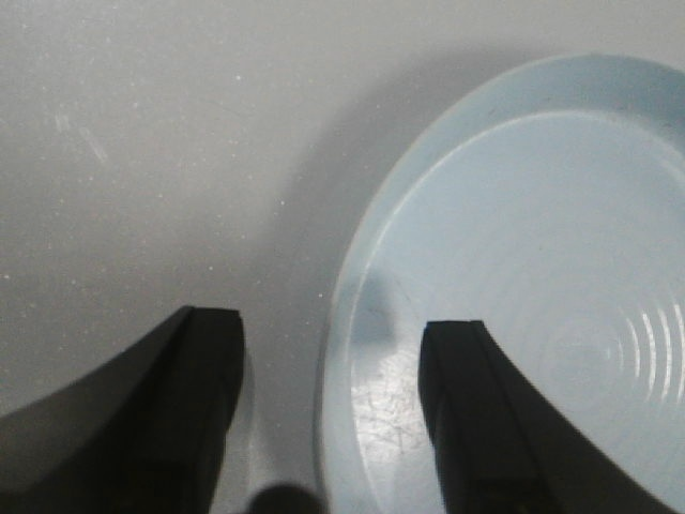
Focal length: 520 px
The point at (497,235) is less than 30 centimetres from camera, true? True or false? True
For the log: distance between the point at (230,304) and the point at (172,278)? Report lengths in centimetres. Approximately 1.6 centimetres
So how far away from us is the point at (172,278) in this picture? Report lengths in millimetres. Approximately 135 millimetres
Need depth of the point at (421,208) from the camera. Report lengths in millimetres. Approximately 155 millimetres
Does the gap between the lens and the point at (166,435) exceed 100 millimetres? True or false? False
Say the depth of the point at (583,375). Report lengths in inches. Approximately 6.8 inches
